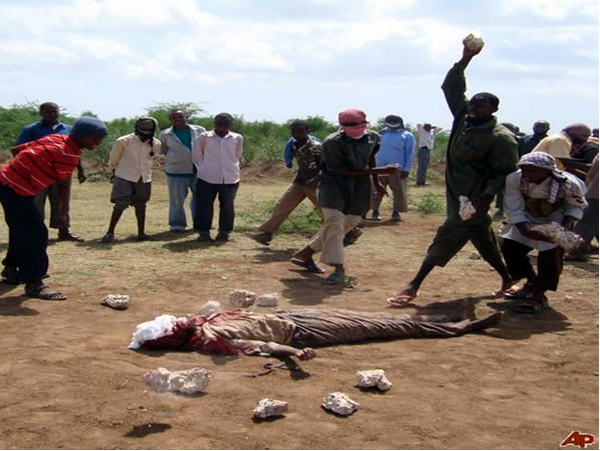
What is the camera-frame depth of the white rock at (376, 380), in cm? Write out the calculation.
Opposite edges: (355, 382), (391, 382)
Actual size across the view ≈ 21.4 cm
Apparent size = 391 - 355 = 36 px
Focal length ≈ 810 px
Depth = focal length × actual size / apparent size = 810 × 21.4 / 36 = 481.5 cm
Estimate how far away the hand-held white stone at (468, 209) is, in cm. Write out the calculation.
Opposite edges: (465, 196), (465, 220)
Actual size across the view ≈ 20.7 cm
Apparent size = 220 - 196 = 24 px
Depth = focal length × actual size / apparent size = 810 × 20.7 / 24 = 698.6 cm
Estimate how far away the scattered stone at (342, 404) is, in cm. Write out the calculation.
Opposite edges: (325, 397), (355, 412)
Actual size across the view ≈ 18.4 cm
Apparent size = √((355 - 325)² + (412 - 397)²) = 34 px
Depth = focal length × actual size / apparent size = 810 × 18.4 / 34 = 438.4 cm
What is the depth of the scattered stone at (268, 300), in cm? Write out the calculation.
Opposite edges: (256, 300), (279, 300)
Actual size across the view ≈ 19.5 cm
Apparent size = 279 - 256 = 23 px
Depth = focal length × actual size / apparent size = 810 × 19.5 / 23 = 686.7 cm
